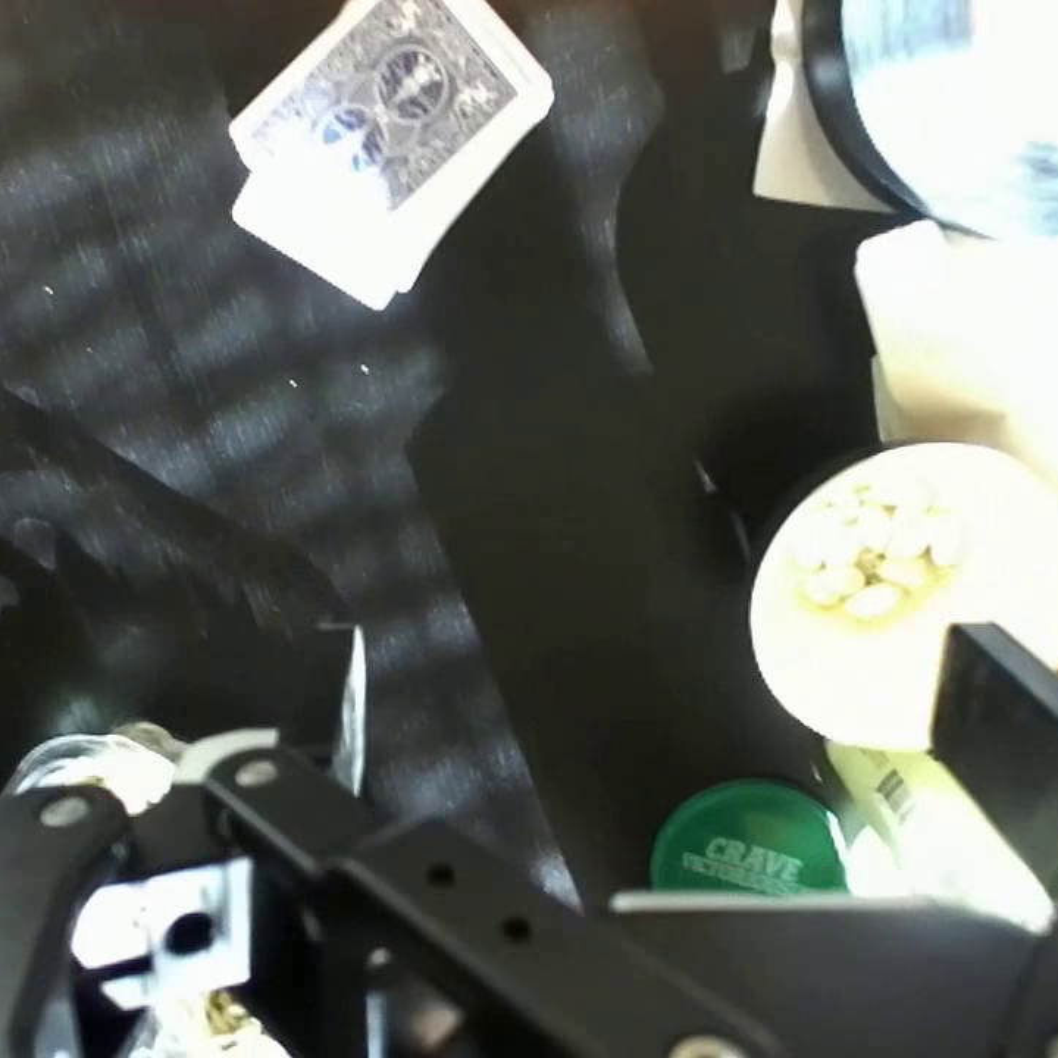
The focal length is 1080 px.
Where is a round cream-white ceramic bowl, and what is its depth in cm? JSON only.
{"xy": [894, 654], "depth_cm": 41.1}
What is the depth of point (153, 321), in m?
0.410
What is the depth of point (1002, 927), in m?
0.094
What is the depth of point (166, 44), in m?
0.378
